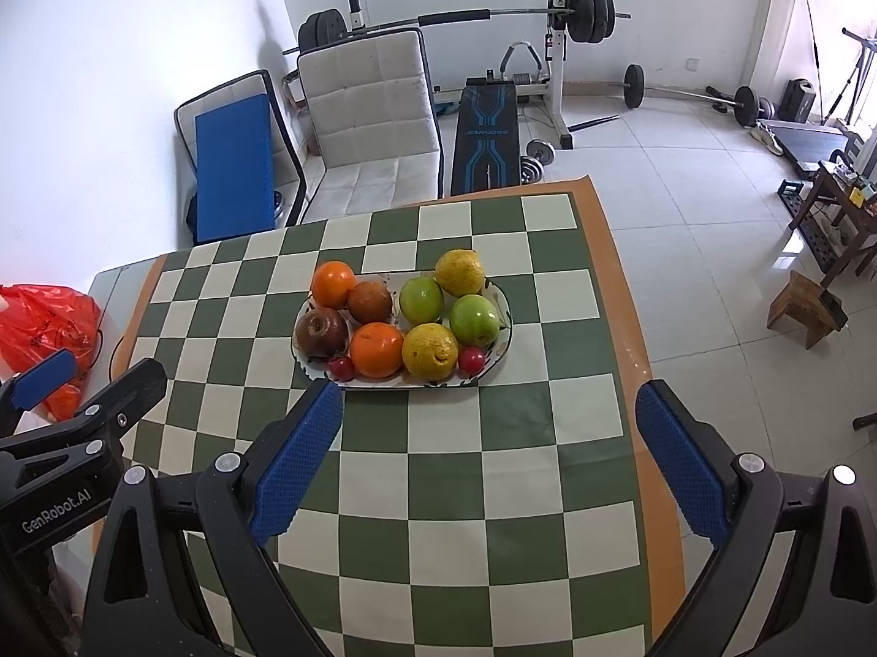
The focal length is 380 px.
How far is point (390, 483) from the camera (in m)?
0.345
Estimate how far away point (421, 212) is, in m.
0.570
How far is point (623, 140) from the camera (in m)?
1.857
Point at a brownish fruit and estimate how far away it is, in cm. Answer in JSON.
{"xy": [369, 301], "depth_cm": 41.8}
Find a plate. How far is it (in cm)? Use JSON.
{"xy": [495, 354], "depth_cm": 40.4}
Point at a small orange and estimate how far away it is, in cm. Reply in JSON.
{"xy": [375, 343], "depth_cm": 38.3}
